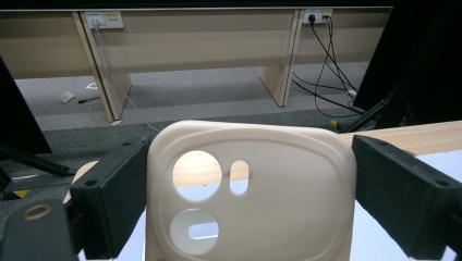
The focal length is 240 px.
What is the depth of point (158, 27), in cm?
134.3
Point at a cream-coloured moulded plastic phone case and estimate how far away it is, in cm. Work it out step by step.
Position in the image: (284, 221)
Edge pixels: (147, 190), (354, 190)
Size in pixels = 354 - 147 = 207 px
Actual size ≈ 7.8 cm
Depth = focal length * actual size / size in pixels = 240 * 7.8 / 207 = 9.0 cm
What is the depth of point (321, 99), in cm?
184.3
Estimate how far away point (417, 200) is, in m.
0.07
